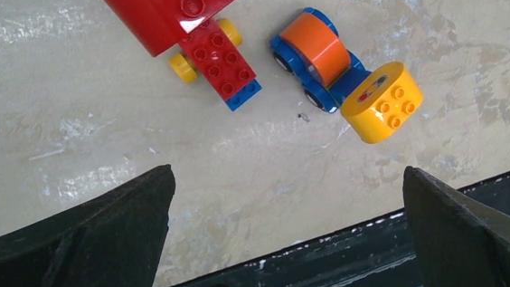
width of the yellow block near (383,101)	5.8 centimetres
